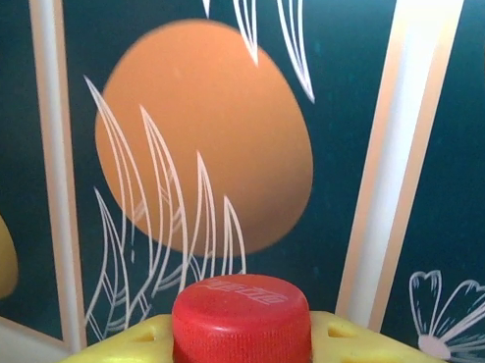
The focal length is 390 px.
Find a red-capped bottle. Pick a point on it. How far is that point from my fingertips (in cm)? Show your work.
Where the fingertips would meet: pixel (241, 338), depth ≈ 9.3 cm
Red-capped bottle: pixel (242, 326), depth ≈ 7.5 cm
Ahead = object depth - fingertip depth = 7.5 - 9.3 = -1.8 cm
Right of the fingertips ≈ 0.0 cm
Down from the fingertips ≈ -0.9 cm
Distance = sqrt(ahead^2 + right^2 + down^2) = sqrt((-1.8)^2 + 0.0^2 + (-0.9)^2) = 2.0 cm
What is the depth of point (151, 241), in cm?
42.8
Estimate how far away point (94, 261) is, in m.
0.470
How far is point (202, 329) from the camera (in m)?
0.076
